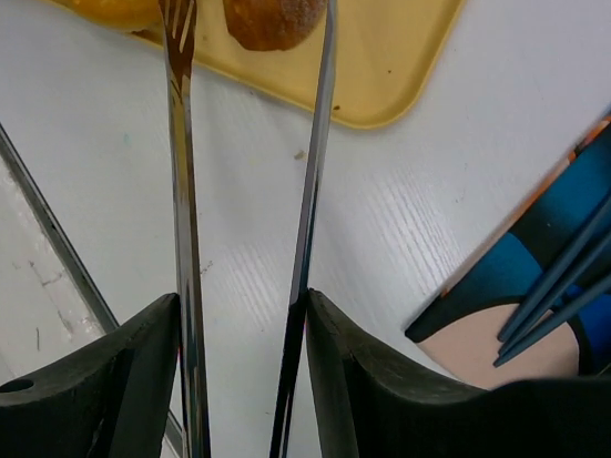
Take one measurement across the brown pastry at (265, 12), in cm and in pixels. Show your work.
True size ≈ 5.6 cm
Endpoints: (225, 12), (323, 12)
Size in pixels = 323 - 225 = 98 px
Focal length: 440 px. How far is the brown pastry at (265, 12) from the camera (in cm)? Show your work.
Depth = focal length * true size / size in pixels = 440 * 5.6 / 98 = 25.1 cm
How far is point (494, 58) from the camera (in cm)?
25.2
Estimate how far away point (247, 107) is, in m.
0.276
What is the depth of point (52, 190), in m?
0.303
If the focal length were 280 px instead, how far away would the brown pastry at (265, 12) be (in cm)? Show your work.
Depth = focal length * true size / size in pixels = 280 * 5.6 / 98 = 16.0 cm
